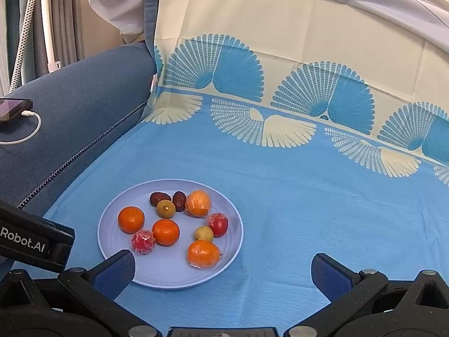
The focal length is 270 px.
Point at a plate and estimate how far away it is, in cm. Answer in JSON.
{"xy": [164, 268], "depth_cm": 33.1}
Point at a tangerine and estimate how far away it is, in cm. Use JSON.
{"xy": [131, 218], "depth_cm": 35.9}
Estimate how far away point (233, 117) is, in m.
0.67
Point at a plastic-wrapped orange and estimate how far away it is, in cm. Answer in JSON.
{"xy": [198, 203], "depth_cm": 39.5}
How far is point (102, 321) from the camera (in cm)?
6.0
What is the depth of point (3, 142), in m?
0.28
